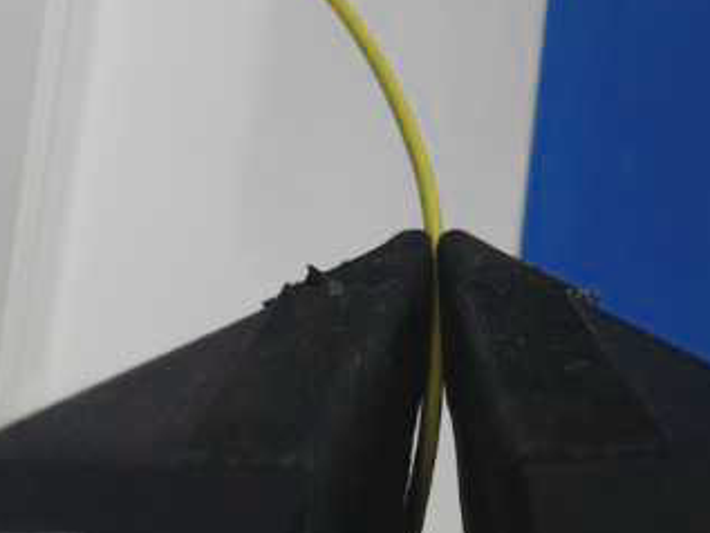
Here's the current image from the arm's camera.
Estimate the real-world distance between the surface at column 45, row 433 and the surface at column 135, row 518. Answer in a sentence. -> I'd say 1.3 cm.
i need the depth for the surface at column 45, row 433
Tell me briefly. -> Approximately 8.3 cm.
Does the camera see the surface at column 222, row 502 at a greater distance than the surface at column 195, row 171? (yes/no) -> no
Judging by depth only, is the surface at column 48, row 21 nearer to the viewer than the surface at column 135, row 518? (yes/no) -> no
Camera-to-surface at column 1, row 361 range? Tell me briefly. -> Depth: 23.9 cm.
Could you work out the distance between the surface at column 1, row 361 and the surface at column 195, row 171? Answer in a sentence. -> The distance is about 4.9 cm.
